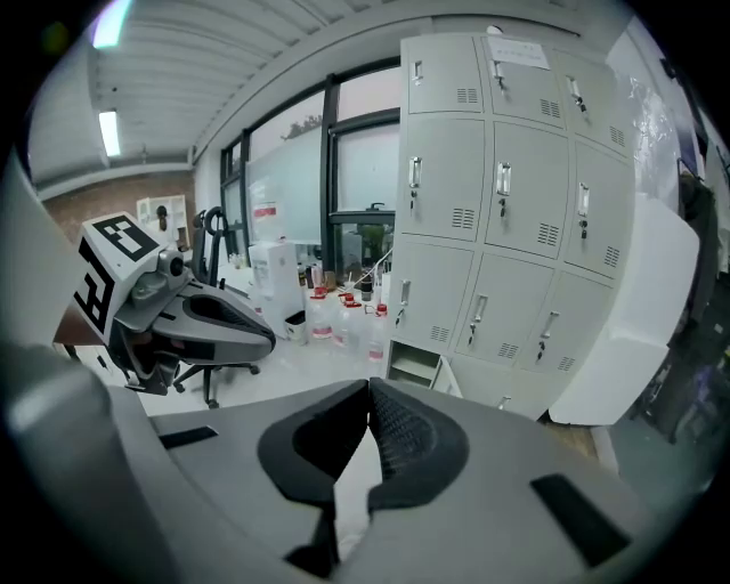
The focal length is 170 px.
Q: Does the gap between the lens and point (361, 199) exceed 3 m? Return JSON.
A: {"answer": false}
Q: So how far away from us is point (260, 171) in this picture (metres)? Return JSON.
A: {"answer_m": 1.91}
Q: Point (348, 353) or point (309, 236): which one is farther away from the camera? Return JSON.
A: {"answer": "point (309, 236)"}
Q: Say the depth of point (421, 359). (in metres) Return JSON.
A: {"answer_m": 1.00}
Q: Answer this for the image: point (454, 187) closer to the camera than point (299, 305)? Return JSON.
A: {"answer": true}
Q: So how far is point (260, 171) from point (348, 353) (metres)? Return JSON.
A: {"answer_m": 2.67}
